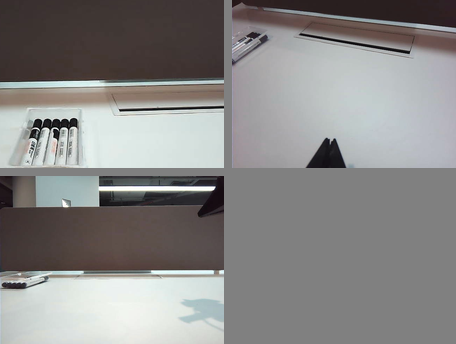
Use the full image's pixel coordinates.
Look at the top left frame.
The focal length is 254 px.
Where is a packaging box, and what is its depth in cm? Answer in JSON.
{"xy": [54, 111], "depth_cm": 48.9}
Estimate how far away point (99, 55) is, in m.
0.590
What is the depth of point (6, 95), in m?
0.591
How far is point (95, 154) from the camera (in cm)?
39.7
